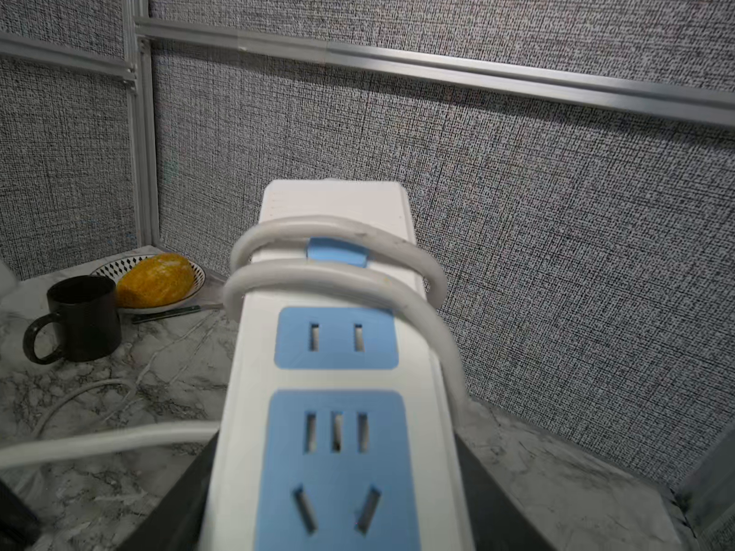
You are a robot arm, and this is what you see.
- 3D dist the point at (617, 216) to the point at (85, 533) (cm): 69.4
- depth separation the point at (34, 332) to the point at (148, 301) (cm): 15.7
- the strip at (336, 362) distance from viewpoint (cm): 8.2
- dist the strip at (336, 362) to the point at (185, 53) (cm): 82.1
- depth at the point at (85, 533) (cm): 28.3
